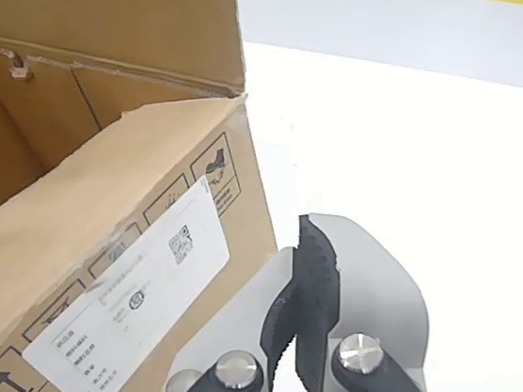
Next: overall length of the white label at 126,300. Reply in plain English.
The object referred to as the white label at 126,300 is roughly 12.3 centimetres long.
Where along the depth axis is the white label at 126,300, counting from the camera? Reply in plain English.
Seen from the camera, the white label at 126,300 lies at a depth of 23.7 centimetres.
